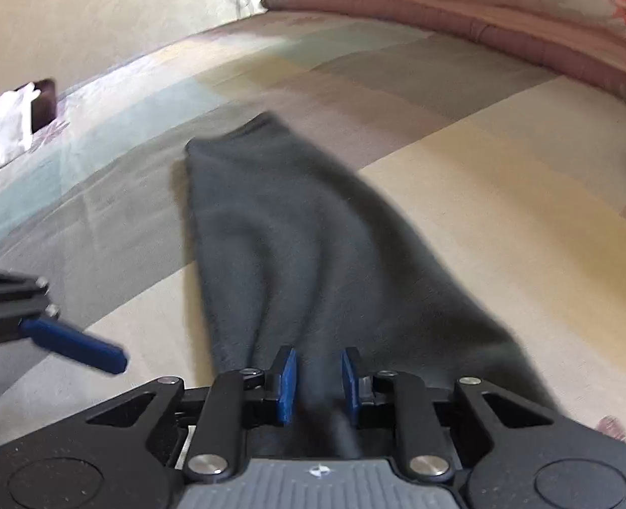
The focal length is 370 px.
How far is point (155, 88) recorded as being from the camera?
1.833ft

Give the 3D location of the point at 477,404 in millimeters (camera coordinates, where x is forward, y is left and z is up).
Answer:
(73, -37, -33)

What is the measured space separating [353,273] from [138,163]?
28.6 cm

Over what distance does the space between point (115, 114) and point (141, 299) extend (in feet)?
1.418

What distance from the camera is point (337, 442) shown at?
0.486 feet

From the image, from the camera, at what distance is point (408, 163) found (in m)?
0.289

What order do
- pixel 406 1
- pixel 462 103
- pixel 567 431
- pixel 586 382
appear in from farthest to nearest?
pixel 406 1, pixel 462 103, pixel 586 382, pixel 567 431

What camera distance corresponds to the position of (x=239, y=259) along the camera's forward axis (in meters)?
0.235

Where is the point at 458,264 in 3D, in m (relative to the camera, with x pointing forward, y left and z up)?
(0.214, -0.088, -0.005)

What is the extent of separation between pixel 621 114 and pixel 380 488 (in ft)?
1.676

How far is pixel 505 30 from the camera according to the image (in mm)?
450

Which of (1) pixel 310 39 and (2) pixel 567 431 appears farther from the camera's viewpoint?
(1) pixel 310 39

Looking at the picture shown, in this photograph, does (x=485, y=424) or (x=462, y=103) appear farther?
(x=462, y=103)

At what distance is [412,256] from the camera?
210 millimetres

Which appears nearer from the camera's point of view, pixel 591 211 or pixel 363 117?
pixel 591 211

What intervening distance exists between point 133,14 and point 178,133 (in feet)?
4.152

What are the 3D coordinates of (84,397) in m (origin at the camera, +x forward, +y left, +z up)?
(0.183, 0.138, -0.085)

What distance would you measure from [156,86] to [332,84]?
336mm

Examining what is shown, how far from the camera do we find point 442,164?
0.928ft

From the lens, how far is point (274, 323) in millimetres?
199

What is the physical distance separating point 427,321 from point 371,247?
57mm

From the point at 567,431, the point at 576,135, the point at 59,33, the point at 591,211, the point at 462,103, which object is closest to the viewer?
the point at 567,431

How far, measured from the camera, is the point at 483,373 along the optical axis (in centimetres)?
16.0
